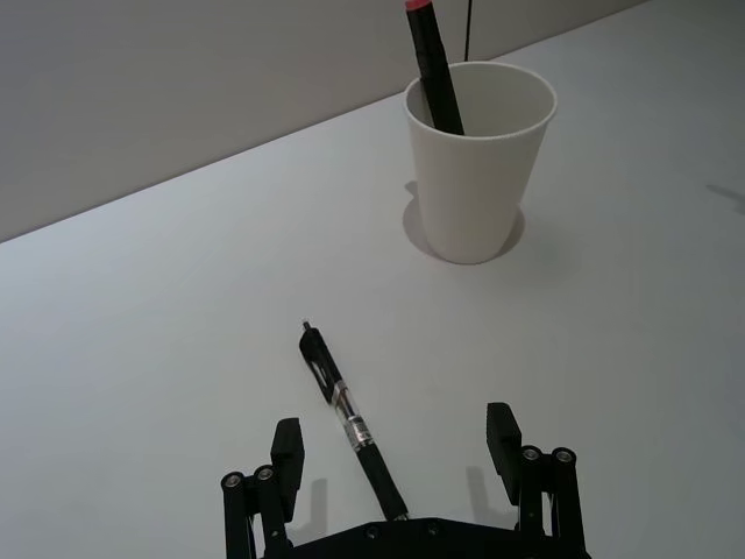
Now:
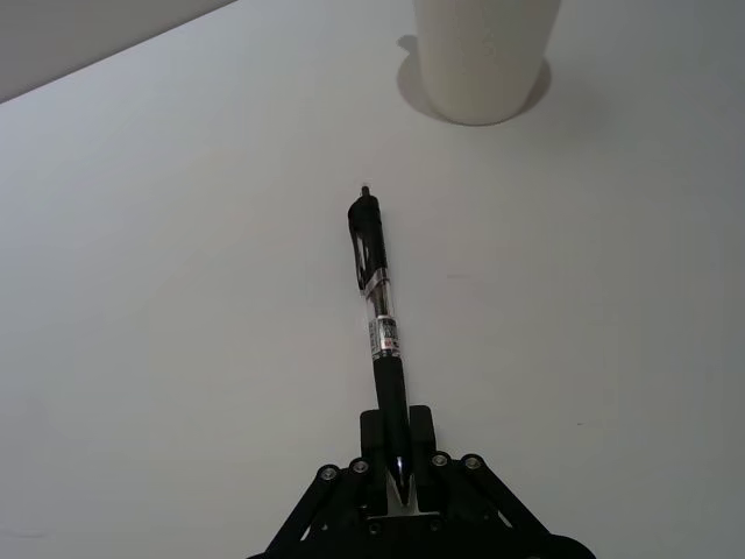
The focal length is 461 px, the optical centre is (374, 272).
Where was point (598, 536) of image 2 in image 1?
out of view
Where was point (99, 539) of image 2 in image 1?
out of view
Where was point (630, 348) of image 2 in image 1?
hidden
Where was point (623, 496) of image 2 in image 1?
out of view
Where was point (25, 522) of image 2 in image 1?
out of view
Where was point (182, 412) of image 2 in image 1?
hidden
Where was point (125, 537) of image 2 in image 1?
out of view
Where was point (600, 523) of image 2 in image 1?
out of view
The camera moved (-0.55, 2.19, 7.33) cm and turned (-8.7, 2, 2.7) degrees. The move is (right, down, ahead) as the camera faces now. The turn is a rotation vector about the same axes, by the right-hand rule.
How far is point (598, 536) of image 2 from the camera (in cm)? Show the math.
Same point in image 1: out of view, so can't triangulate
Depth by eye ≈ 16.0 cm
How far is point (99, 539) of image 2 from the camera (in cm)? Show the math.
Same point in image 1: out of view, so can't triangulate
Depth by eye ≈ 15.7 cm
